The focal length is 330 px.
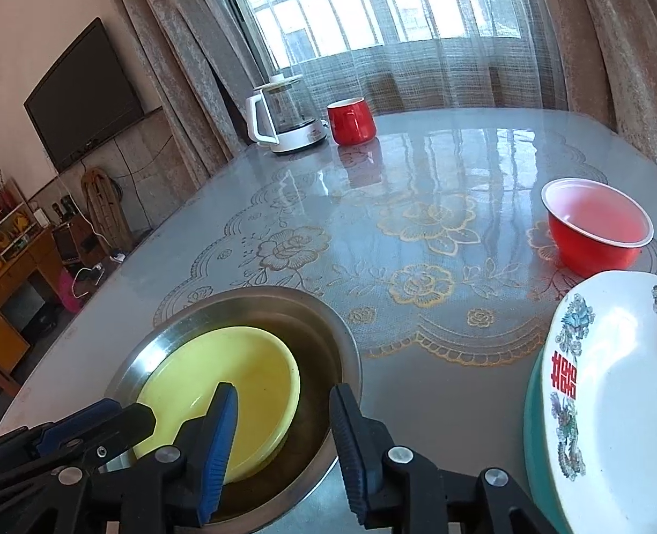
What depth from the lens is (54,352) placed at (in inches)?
13.29

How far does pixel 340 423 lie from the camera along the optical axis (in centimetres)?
9.3

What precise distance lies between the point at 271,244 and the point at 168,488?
13.60 inches

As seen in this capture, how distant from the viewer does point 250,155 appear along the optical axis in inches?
32.21

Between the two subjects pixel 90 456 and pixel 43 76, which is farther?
pixel 43 76

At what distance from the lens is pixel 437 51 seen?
843 millimetres

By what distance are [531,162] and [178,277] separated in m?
0.535

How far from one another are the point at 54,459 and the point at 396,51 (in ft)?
3.954

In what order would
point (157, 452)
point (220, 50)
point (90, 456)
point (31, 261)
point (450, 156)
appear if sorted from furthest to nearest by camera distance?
point (31, 261) > point (220, 50) > point (450, 156) > point (90, 456) > point (157, 452)

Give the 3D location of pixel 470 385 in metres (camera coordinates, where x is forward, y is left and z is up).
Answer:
(0.186, -0.092, -0.072)

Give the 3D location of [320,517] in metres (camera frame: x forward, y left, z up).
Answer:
(0.141, 0.000, -0.134)

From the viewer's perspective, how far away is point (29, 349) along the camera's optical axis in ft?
5.879

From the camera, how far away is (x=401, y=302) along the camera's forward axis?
0.262m

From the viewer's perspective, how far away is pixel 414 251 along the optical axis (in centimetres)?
31.3

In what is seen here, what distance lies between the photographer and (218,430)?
0.084m

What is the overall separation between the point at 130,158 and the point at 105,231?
54.0 centimetres

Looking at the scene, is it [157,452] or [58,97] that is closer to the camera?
[157,452]

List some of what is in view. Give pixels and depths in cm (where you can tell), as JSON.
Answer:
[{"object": "basin", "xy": [333, 337], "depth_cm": 17.8}, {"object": "teal plate", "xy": [534, 412]}, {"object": "white plate", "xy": [628, 412]}, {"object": "yellow plate", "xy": [227, 363], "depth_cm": 21.9}, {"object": "red bowl", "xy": [595, 229]}]
